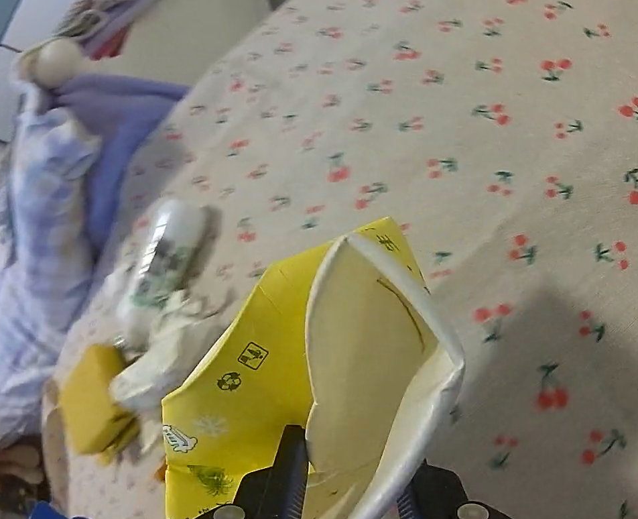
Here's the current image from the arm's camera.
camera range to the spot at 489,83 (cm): 18.3
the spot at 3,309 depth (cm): 54.3
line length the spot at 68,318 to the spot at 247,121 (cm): 35.4
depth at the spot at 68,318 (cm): 46.0
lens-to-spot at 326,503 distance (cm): 9.0
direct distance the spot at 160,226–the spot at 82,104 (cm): 19.1
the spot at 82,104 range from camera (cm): 33.9
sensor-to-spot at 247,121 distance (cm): 30.4
